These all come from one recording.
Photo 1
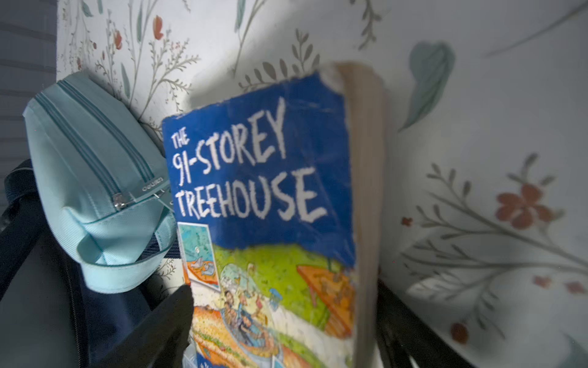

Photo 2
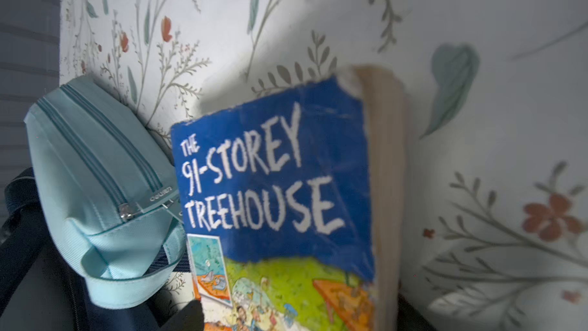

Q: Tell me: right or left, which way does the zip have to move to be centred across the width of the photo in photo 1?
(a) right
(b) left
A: a
